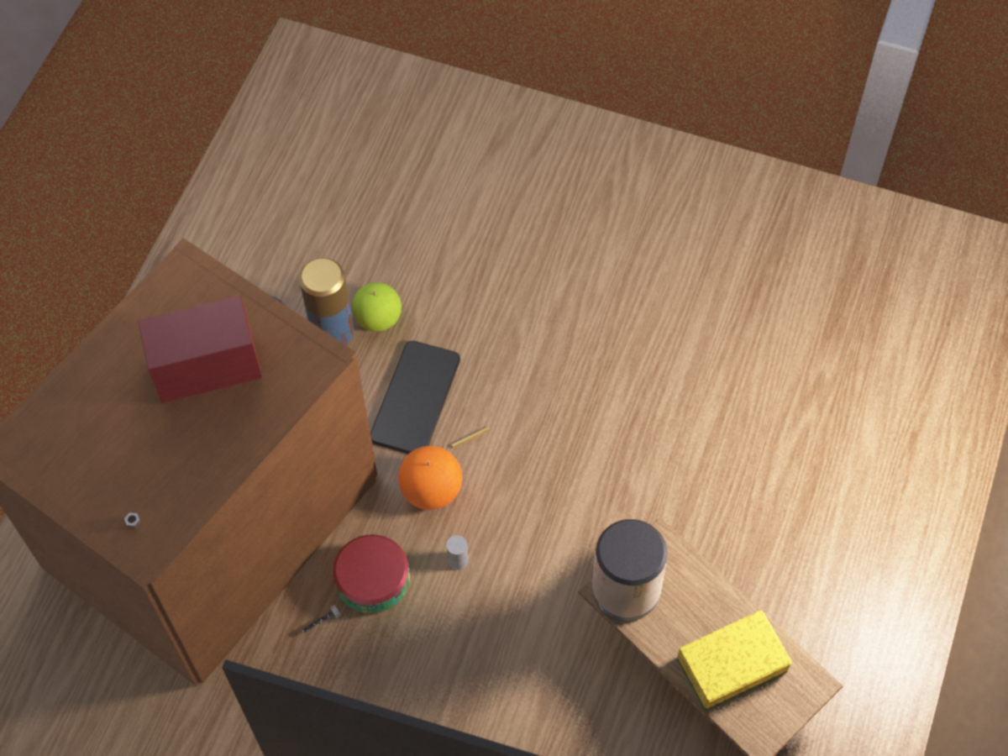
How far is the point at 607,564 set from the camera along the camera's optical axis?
1.728 meters

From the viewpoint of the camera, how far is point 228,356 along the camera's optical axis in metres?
1.663

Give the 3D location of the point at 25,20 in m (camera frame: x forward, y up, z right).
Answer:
(3.302, 0.698, -0.935)

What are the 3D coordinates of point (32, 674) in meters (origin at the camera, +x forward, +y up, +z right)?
(1.874, -0.329, -0.523)

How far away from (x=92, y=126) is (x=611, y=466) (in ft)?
5.760

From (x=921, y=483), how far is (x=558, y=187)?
59.4cm

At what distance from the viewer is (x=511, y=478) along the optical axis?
1983mm

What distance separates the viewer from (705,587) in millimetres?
1831

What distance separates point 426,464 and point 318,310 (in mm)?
228

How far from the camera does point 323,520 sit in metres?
1.908

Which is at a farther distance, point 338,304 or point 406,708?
point 338,304

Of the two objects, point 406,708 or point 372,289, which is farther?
point 372,289

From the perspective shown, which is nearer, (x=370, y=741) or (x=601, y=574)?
(x=370, y=741)

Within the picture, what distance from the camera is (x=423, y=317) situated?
2.090m

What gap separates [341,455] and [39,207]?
5.361 ft

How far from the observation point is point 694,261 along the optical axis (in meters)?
2.125

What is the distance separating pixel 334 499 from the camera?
190.0 centimetres

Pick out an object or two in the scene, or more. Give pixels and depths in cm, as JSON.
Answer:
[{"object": "cylinder", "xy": [457, 552], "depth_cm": 188.9}]
